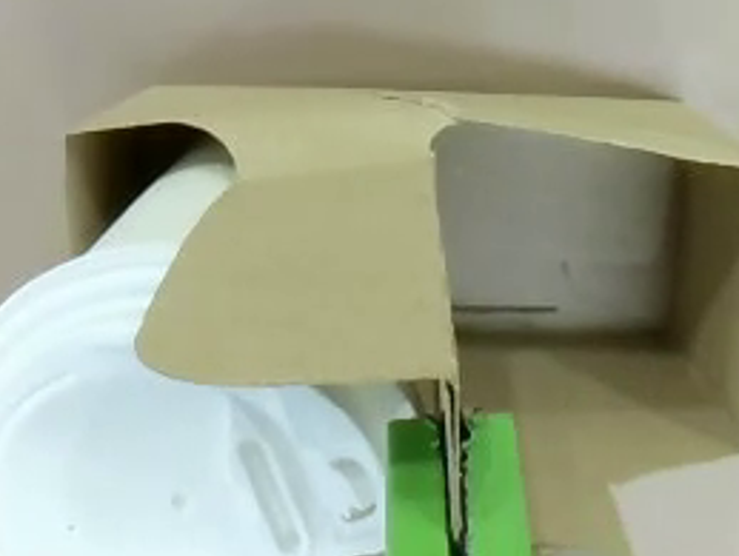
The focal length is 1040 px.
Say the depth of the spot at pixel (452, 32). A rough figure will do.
33 cm.
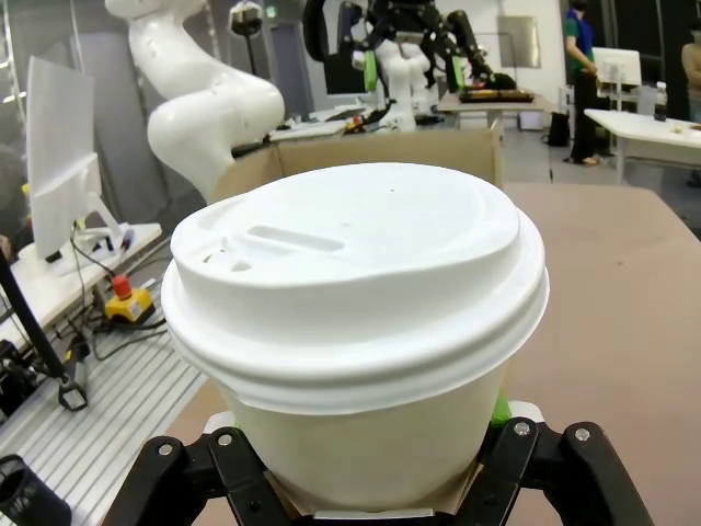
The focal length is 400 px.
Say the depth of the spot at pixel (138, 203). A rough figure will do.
334 cm.
